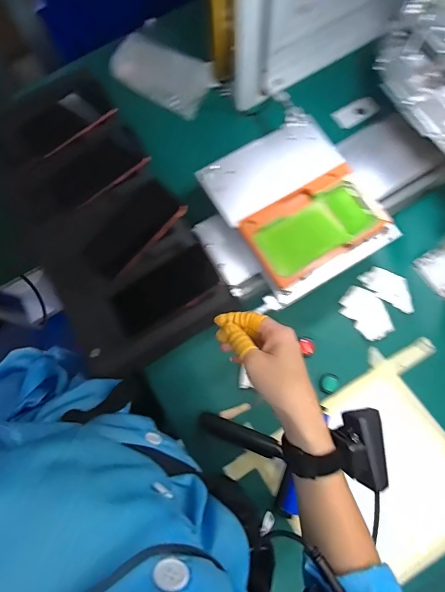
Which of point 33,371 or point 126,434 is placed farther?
point 33,371

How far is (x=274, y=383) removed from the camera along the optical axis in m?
0.340

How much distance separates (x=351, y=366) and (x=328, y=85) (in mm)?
568

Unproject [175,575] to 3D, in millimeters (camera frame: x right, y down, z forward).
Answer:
(-26, 157, 212)

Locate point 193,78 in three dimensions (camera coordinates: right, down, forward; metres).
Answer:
(-0.057, -0.426, 0.750)

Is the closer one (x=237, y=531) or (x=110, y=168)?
(x=237, y=531)

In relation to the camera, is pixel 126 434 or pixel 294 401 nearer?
pixel 294 401

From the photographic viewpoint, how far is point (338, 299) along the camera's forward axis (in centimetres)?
63.2

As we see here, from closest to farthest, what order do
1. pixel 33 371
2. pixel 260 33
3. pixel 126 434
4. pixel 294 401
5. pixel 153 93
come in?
pixel 294 401
pixel 126 434
pixel 33 371
pixel 260 33
pixel 153 93

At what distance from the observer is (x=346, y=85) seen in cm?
76.7

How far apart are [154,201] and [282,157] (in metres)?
0.207

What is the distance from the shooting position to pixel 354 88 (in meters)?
0.767

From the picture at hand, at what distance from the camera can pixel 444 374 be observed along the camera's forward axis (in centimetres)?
63.4

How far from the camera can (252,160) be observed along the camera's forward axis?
22.62 inches

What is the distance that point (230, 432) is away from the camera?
0.597 m

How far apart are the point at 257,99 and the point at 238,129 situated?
64 millimetres

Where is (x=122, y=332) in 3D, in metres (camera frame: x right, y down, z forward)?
(-0.143, 0.052, 0.543)

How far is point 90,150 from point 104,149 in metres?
0.024

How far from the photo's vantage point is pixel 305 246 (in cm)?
52.5

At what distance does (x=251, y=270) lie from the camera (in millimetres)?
558

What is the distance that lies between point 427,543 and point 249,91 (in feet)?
2.566

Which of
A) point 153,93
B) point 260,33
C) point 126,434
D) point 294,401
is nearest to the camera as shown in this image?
point 294,401

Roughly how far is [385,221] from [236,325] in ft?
0.908
